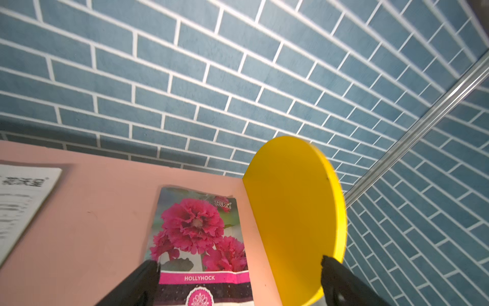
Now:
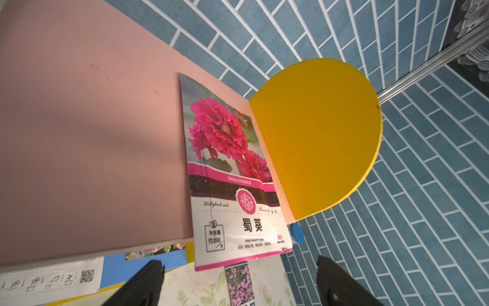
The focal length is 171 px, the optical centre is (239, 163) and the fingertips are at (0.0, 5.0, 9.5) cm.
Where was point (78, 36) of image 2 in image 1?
[87, 193]
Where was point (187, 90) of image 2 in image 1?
[163, 201]
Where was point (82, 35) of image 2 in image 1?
[90, 191]
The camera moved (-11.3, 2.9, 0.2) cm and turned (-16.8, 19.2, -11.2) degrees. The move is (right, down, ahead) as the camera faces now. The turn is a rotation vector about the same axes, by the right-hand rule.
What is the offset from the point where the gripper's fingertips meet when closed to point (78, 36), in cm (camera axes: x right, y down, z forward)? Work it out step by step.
In image 1: (87, 193)
Lens distortion: small
Without the rotation = (87, 193) rotated by (16.8, -19.2, 11.2) degrees = (-73, 89)
Disparity in x = -73 − 78 = -151 px
Pixels from centre = -73 − 239 = -312 px
Depth = (focal length × move right − pixels from centre × move ahead) ÷ disparity = (171 × (-11.3) − (-312) × 0.2) ÷ (-151) = (-1932.3 − (-62.4)) ÷ (-151) = -1869.9 ÷ (-151) = 12.4 cm
Right of the camera ≈ -11.6 cm
Down from the camera ≈ -8.7 cm
From the fingertips = (right, down, depth) − fingertips = (-11.6, -8.7, 12.4) − (0.0, 5.0, 9.5) = (-11.6, -13.7, 2.9) cm
Between the fingers? no
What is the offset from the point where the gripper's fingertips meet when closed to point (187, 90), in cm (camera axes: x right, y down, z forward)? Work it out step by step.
In image 1: (163, 201)
Lens distortion: small
Without the rotation = (163, 201) rotated by (16.8, -19.2, 11.2) degrees = (78, 127)
Disparity in x = 78 − 187 = -109 px
Pixels from centre = 78 − 239 = -161 px
Depth = (focal length × move right − pixels from centre × move ahead) ÷ disparity = (171 × (-11.3) − (-161) × 0.2) ÷ (-109) = (-1932.3 − (-32.2)) ÷ (-109) = -1900.1 ÷ (-109) = 17.4 cm
Right of the camera ≈ -5.3 cm
Down from the camera ≈ -6.9 cm
From the fingertips = (right, down, depth) − fingertips = (-5.3, -6.9, 17.4) − (0.0, 5.0, 9.5) = (-5.3, -11.9, 7.9) cm
Between the fingers? no
